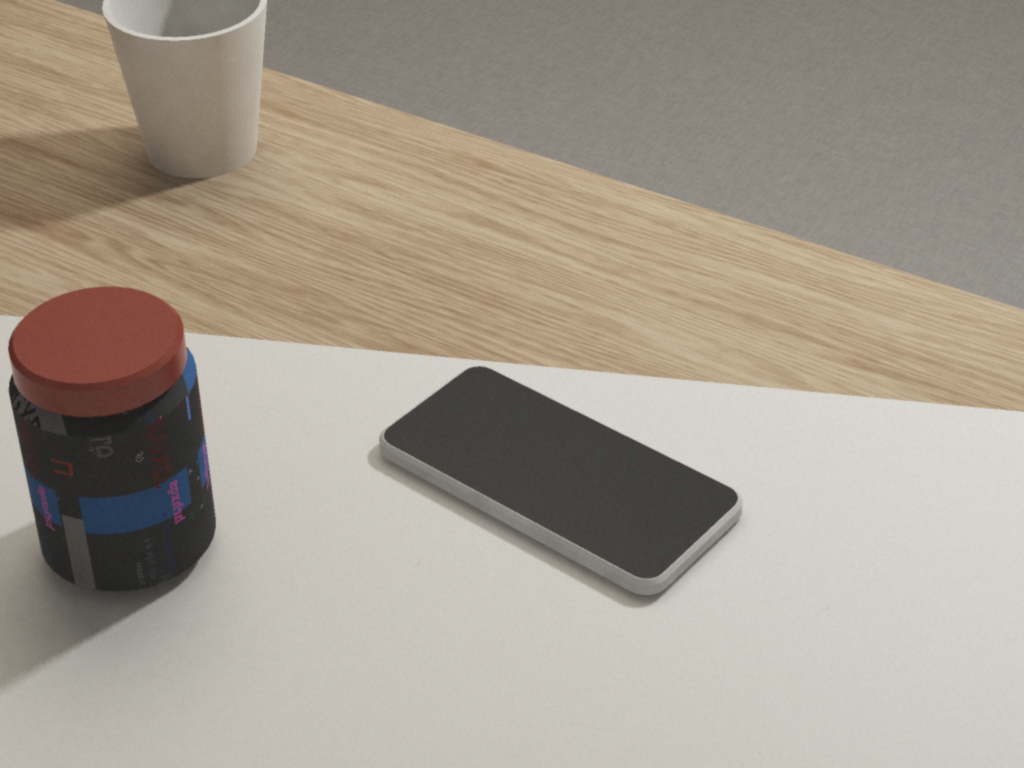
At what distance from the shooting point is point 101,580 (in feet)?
2.343

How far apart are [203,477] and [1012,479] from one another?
0.321 m

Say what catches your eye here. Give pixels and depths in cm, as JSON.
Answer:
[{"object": "cup", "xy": [192, 79], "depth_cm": 91.2}]

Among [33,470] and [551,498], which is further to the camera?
[551,498]

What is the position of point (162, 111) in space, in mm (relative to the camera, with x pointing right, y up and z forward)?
(-168, 131, 928)

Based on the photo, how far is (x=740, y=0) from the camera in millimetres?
2843

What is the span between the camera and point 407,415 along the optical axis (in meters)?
0.795

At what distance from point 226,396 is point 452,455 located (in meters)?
0.109

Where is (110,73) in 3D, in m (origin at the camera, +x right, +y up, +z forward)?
(-0.216, 0.167, 1.038)

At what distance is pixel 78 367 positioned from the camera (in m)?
0.670

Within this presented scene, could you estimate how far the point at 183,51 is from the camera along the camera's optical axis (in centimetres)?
90.0

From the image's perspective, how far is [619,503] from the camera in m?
0.752

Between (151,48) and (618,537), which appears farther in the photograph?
(151,48)

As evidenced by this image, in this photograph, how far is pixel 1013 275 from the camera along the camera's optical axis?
2288 mm

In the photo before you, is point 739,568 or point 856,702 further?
point 739,568

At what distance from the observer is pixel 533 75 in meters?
2.667

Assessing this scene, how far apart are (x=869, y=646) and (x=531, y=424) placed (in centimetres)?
17.0

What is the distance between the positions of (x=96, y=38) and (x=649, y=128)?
60.97 inches
